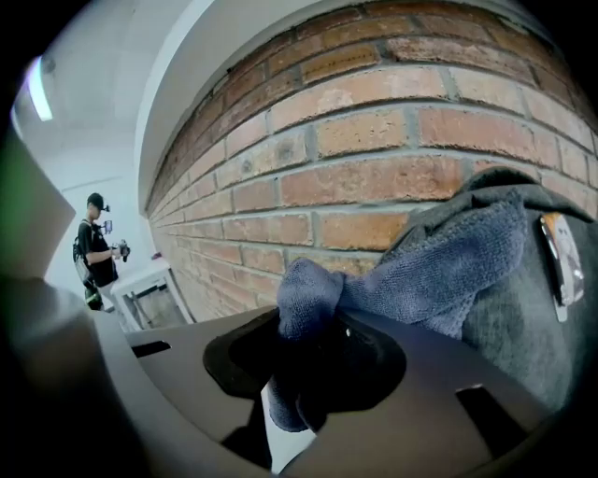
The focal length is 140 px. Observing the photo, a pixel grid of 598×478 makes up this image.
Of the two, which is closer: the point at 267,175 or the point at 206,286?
the point at 267,175

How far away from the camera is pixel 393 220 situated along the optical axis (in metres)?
0.14

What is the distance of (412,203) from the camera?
12.7 cm

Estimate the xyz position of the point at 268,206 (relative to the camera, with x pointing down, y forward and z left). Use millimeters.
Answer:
(-50, 222, 60)

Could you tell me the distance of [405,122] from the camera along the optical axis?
10.5 cm

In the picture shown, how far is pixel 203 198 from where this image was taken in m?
0.33

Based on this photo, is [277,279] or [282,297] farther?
[277,279]

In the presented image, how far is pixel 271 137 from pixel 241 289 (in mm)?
349

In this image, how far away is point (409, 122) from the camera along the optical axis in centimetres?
10.3

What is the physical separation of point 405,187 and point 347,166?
0.07 m

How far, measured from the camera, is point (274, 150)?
0.621ft

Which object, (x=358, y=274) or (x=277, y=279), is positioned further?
(x=277, y=279)

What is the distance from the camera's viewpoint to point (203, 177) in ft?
1.01

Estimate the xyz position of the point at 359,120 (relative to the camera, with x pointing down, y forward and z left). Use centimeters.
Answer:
(-13.2, 12.7, -6.1)

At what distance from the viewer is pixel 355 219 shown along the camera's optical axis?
162 millimetres

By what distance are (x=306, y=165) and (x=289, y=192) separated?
4.5 centimetres

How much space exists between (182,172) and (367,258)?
61.2cm
